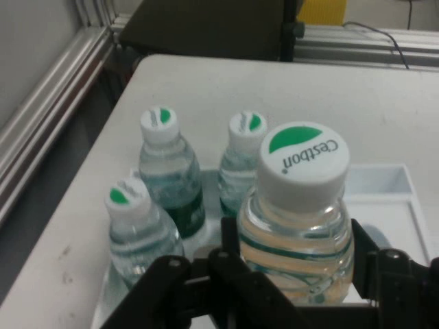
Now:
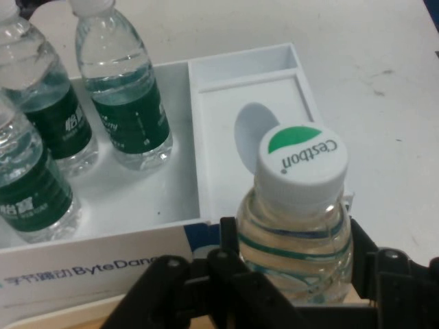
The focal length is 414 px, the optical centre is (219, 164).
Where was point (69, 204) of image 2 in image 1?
hidden
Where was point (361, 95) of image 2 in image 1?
out of view
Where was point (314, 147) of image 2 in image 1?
moved
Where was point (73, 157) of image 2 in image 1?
[188, 241]
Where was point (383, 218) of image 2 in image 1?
out of view
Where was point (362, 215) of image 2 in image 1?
out of view
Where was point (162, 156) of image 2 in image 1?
hidden
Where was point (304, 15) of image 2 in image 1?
[400, 108]
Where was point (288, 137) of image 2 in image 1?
moved
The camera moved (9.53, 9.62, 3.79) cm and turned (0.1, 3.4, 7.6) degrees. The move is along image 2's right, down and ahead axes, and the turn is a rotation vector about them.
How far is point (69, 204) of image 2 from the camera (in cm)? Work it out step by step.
Same point in image 1: hidden, so can't triangulate
Estimated depth ≈ 36.9 cm
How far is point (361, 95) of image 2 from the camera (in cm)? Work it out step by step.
Same point in image 1: out of view, so can't triangulate
Estimated depth ≈ 46.7 cm
